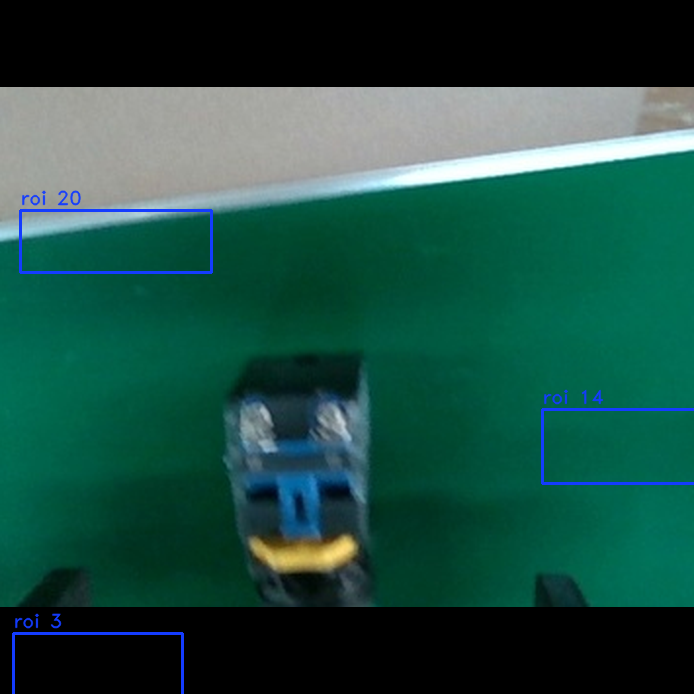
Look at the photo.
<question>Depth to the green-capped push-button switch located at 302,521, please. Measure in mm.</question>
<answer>Approximately 167 mm.</answer>
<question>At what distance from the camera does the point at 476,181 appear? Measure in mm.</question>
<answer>Approximately 173 mm.</answer>
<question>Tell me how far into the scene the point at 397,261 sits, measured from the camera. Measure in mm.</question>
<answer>Approximately 181 mm.</answer>
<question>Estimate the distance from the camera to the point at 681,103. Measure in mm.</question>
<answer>Approximately 229 mm.</answer>
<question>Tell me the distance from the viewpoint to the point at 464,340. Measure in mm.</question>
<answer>Approximately 186 mm.</answer>
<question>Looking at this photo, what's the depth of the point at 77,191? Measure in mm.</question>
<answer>Approximately 249 mm.</answer>
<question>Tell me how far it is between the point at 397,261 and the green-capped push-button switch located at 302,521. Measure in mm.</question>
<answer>Approximately 64 mm.</answer>
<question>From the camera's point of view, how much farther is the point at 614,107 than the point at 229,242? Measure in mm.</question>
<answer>Approximately 49 mm.</answer>
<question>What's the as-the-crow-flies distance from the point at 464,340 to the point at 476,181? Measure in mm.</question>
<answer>Approximately 39 mm.</answer>
